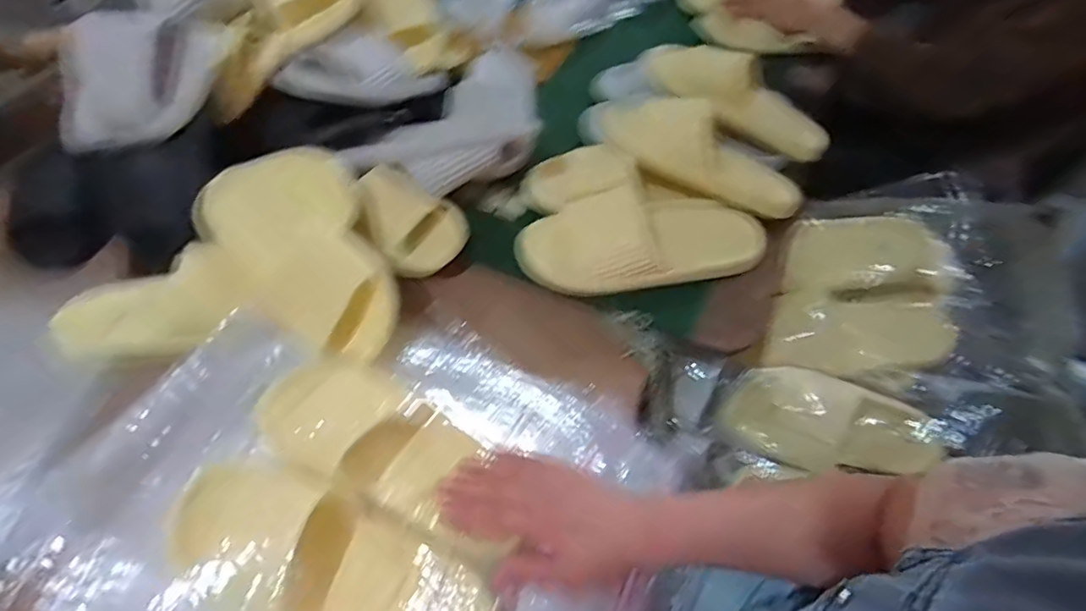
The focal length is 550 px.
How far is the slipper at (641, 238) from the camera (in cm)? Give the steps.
Edges: (514, 255), (756, 219)
Real span parallel to the image plane ≈ 27.4 cm
Span in the image = √((756 − 514)² + (255 − 219)²) = 245 px
Depth = focal length × real span / span in the image = 550 × 27.4 / 245 = 61.5 cm
